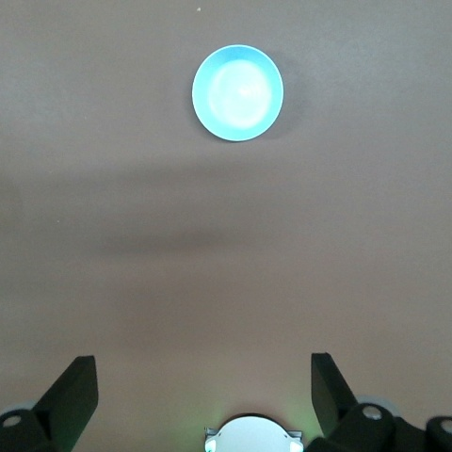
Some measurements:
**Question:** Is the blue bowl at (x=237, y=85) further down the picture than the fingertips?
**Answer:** No.

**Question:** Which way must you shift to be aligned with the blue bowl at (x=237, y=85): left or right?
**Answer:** Right, judging by the image.

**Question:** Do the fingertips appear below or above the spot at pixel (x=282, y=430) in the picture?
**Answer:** In the picture, the fingertips are above the spot at pixel (x=282, y=430).

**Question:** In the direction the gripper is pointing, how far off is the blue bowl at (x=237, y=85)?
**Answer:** It's 0.375 meters.

